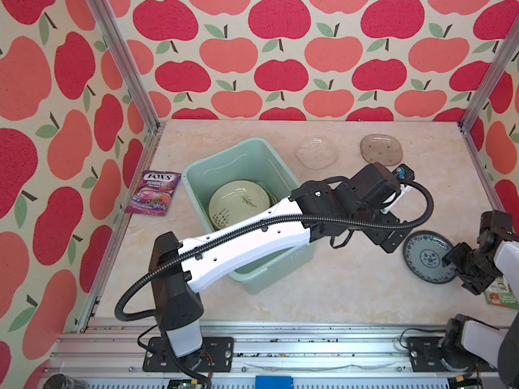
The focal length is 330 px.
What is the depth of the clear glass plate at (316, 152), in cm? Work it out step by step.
Edge pixels: (294, 152), (338, 152)
True span ≈ 15.3 cm
Span in pixels = 338 - 294 = 44 px
Depth = focal length · true span / span in pixels = 330 · 15.3 / 44 = 114.8 cm
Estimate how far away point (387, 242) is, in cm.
61.0
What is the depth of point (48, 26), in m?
0.74
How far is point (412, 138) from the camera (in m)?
1.18
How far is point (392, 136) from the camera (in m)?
1.18
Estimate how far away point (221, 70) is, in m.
1.10
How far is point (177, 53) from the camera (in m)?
1.05
